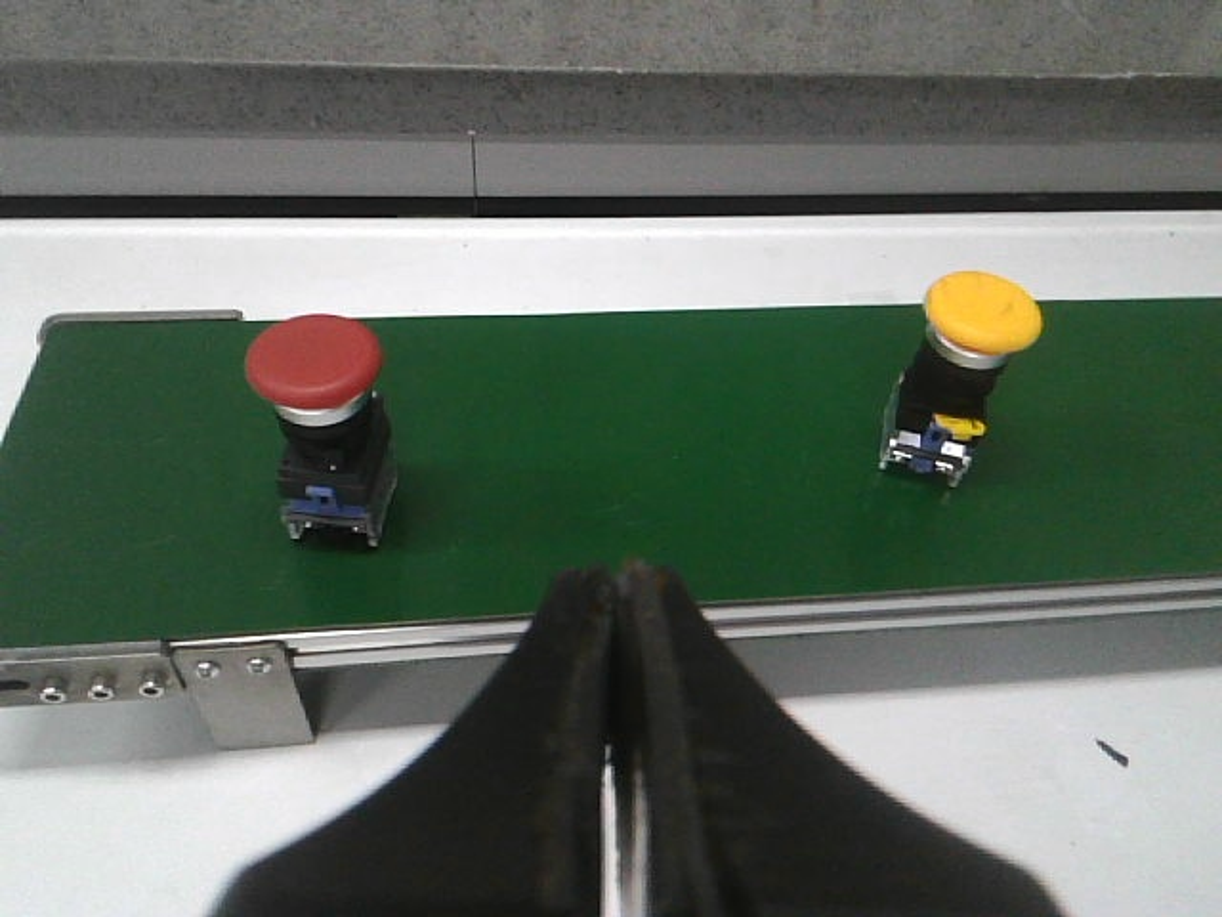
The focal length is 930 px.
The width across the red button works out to 37mm.
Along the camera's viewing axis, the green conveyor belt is 359mm out.
